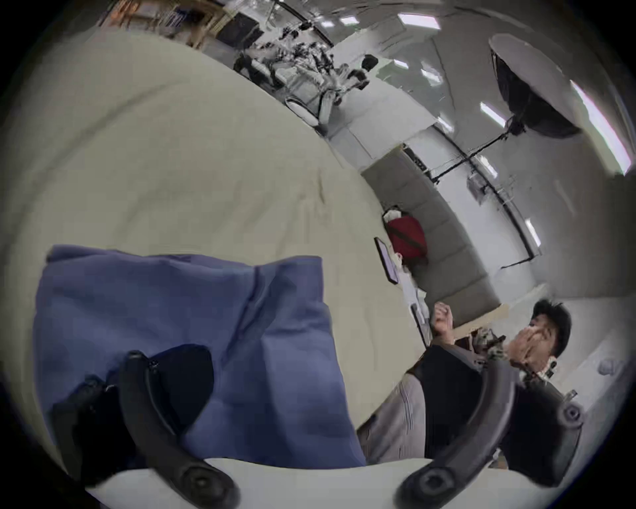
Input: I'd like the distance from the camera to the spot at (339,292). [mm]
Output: I'd estimate 284 millimeters.
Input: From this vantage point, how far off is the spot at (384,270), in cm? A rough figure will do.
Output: It's about 55 centimeters away.
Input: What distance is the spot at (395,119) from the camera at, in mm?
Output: 2259 millimeters, roughly.
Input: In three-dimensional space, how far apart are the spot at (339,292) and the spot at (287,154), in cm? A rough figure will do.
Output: roughly 32 centimeters
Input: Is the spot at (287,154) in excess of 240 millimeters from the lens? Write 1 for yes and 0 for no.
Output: 1
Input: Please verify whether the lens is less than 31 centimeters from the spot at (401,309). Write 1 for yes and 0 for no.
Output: 0
